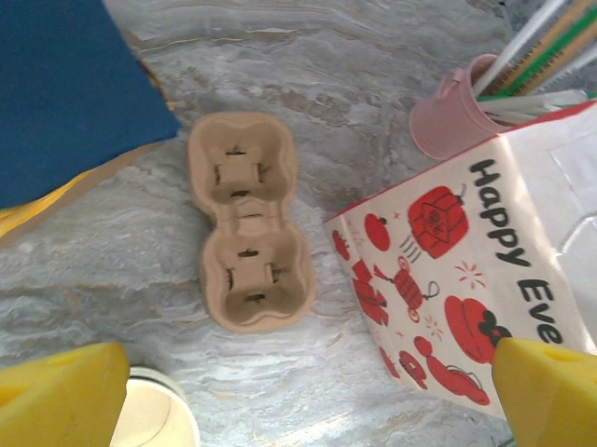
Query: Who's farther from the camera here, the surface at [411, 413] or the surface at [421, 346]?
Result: The surface at [411, 413].
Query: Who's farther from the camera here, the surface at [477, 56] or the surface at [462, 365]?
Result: The surface at [477, 56].
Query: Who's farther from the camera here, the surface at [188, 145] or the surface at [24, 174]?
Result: The surface at [188, 145].
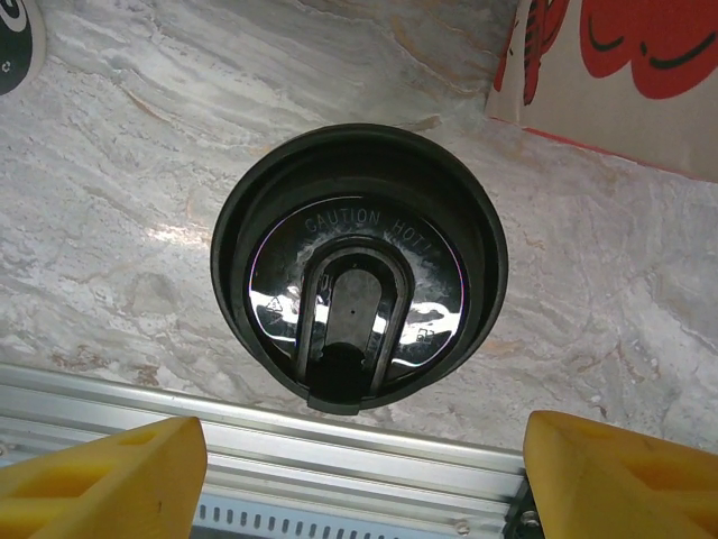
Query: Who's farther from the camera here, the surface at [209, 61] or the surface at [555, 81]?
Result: The surface at [209, 61].
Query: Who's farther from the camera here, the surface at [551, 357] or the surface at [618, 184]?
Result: The surface at [551, 357].
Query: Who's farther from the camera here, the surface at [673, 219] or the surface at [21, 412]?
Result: The surface at [21, 412].
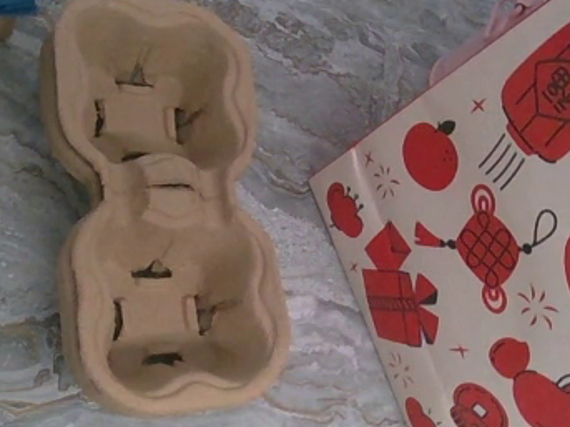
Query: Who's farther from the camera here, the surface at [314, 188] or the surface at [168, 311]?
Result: The surface at [314, 188].
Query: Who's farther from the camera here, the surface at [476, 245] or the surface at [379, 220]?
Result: The surface at [379, 220].
